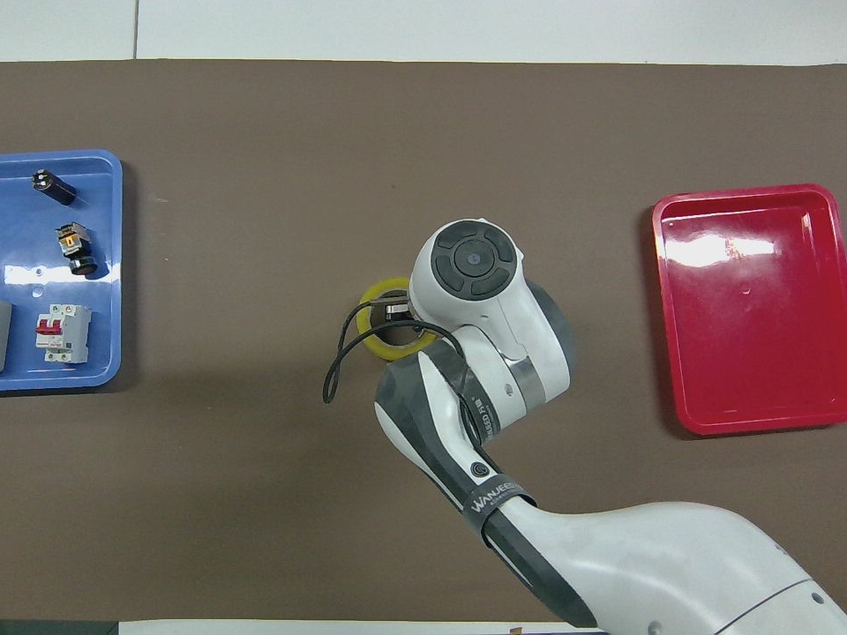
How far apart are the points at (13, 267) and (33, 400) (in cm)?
19.3
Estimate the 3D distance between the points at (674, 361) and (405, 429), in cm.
50.4
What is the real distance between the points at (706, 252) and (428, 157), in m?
0.420
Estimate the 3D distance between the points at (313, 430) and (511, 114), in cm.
54.0
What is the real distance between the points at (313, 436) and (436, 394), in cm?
38.7
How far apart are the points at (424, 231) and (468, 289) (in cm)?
41.1
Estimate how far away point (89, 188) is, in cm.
87.6
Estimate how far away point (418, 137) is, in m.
0.886
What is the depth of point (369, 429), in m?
0.842
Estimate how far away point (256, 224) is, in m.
0.873
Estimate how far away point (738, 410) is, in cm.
83.9
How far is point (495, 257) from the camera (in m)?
0.479
